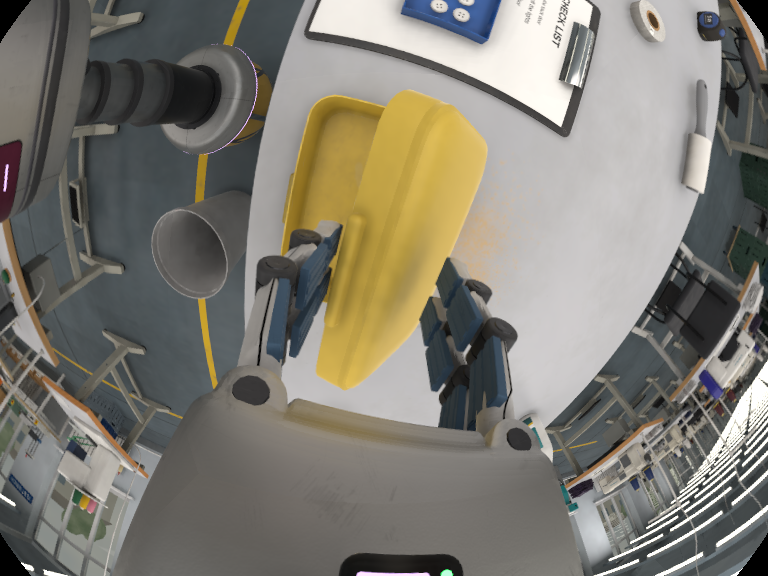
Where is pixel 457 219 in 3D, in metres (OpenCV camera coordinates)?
(0.056, -0.052, 0.201)

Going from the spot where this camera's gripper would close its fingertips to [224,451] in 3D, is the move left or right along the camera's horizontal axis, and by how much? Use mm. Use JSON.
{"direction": "left", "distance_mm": 25}

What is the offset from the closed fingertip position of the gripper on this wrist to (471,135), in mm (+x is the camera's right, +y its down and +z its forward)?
(52, -92, -9)

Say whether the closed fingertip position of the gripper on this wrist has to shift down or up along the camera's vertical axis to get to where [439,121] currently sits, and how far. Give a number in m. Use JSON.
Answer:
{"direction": "up", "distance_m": 0.077}

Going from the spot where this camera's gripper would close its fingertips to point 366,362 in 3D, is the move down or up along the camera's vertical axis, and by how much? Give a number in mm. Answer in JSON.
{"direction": "down", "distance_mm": 49}

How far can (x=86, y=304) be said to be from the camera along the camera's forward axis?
1.263m

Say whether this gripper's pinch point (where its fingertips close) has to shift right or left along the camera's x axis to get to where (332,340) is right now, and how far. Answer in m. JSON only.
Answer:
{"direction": "left", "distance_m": 0.032}

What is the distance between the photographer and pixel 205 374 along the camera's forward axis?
162.8 cm

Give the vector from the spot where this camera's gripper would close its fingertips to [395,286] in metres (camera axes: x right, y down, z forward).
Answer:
(0.007, -0.002, 0.005)

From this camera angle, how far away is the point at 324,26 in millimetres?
179

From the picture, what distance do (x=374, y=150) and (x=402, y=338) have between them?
0.169 meters

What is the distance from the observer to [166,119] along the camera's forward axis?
41.1 cm

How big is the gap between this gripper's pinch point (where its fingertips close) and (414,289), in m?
0.049

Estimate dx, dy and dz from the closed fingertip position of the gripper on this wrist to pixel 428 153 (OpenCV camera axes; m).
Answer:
(0.020, -0.061, -0.038)

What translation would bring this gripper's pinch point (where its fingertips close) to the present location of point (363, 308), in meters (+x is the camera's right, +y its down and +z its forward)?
(-0.011, 0.010, 0.003)

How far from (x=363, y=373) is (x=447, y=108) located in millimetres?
174

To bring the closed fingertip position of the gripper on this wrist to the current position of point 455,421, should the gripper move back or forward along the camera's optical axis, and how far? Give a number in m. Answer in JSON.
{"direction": "back", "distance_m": 0.058}

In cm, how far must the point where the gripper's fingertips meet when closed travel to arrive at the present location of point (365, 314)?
1.7

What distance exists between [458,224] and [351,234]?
114mm

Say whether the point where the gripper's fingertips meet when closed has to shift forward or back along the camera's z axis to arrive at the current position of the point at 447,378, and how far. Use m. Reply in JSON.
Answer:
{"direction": "back", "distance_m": 0.019}
